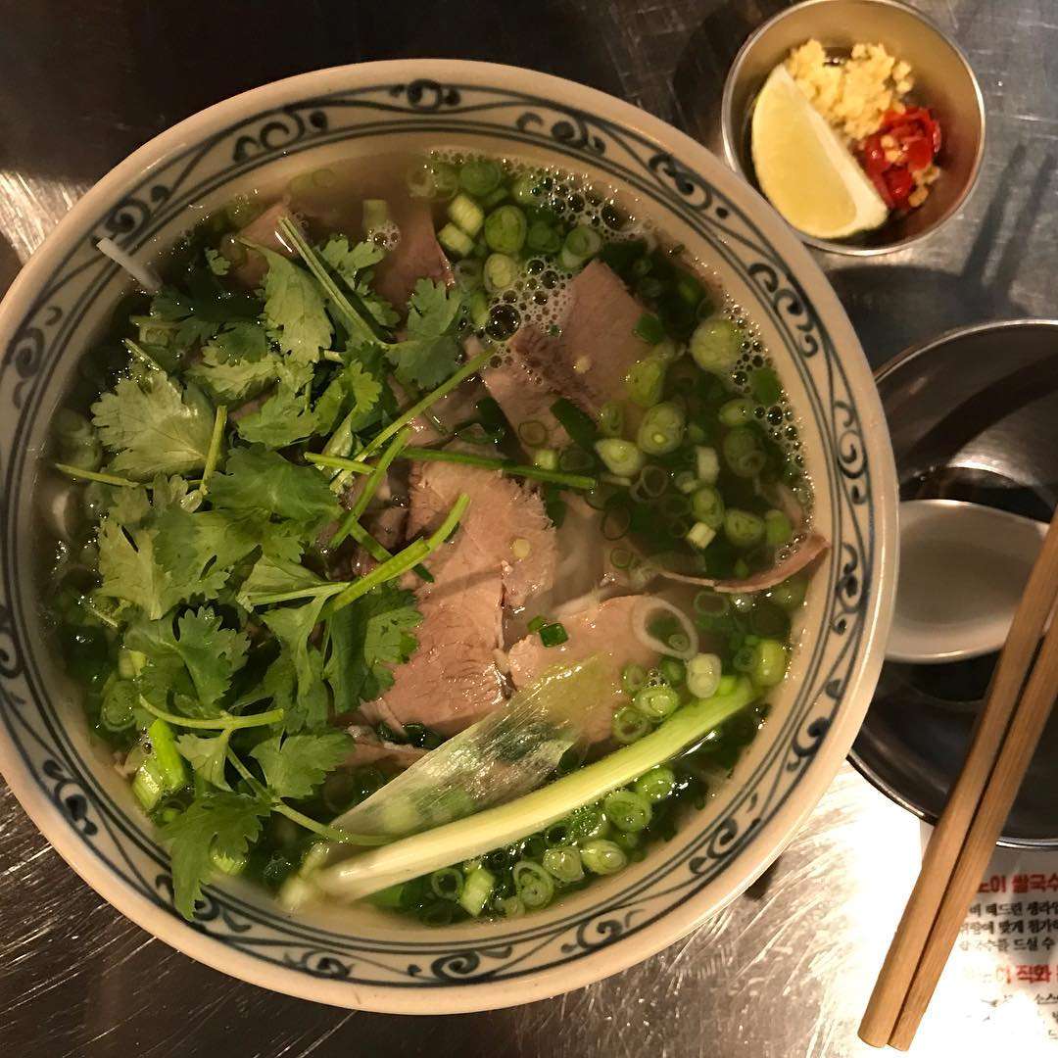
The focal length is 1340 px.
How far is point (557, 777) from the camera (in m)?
0.318
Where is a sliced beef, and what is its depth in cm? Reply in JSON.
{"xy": [467, 596], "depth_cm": 32.3}
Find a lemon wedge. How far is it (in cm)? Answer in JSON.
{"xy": [808, 166], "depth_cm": 33.4}
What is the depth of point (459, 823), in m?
0.310
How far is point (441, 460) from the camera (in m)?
0.317
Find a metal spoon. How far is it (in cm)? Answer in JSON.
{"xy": [957, 578], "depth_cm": 33.6}
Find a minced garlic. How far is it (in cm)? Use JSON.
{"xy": [850, 84], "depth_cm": 33.9}
